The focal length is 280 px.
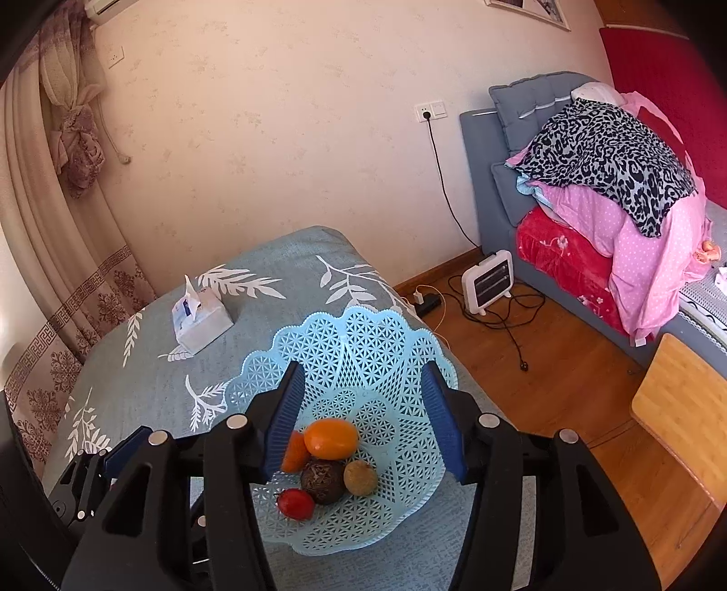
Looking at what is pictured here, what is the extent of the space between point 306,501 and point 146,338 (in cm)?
51.0

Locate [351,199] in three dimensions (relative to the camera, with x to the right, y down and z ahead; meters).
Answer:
(-0.039, -0.445, 1.205)

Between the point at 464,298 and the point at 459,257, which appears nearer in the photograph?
the point at 464,298

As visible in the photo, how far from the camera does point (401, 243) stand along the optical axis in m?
1.393

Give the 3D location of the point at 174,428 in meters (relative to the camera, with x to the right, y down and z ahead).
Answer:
(-0.241, 0.170, 0.275)

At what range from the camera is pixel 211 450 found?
2.39 inches

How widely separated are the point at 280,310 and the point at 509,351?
99.0cm

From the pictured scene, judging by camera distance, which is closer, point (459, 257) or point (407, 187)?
point (407, 187)

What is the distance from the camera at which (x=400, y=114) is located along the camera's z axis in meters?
1.076

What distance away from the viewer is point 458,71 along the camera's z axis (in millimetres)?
1016

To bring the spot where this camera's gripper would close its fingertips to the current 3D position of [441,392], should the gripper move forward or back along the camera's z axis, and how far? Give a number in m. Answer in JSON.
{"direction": "back", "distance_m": 0.034}

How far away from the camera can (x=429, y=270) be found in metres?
1.528

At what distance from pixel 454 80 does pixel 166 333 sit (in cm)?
157.1

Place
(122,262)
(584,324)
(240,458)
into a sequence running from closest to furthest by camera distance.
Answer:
(240,458), (122,262), (584,324)

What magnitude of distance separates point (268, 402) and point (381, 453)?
0.150 m

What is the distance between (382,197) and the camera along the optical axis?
124.5 cm

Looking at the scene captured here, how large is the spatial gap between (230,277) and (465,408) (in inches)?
21.46

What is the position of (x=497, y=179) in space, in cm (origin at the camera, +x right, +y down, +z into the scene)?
(66.0, -57.4, 114.7)

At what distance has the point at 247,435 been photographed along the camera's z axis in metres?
0.071

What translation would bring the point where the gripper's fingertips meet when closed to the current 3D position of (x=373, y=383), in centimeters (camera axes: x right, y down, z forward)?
(1.1, 4.3, 12.3)

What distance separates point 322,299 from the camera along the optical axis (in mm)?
395

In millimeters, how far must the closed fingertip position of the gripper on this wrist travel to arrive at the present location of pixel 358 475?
99

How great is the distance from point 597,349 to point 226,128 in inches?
70.09

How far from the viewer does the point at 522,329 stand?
109.0 cm

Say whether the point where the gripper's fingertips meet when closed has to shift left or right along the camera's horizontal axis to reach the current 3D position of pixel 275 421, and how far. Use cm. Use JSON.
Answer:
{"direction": "left", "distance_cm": 2.9}

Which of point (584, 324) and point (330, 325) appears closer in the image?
point (330, 325)

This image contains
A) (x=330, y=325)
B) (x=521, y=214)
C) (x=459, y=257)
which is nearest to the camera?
(x=330, y=325)
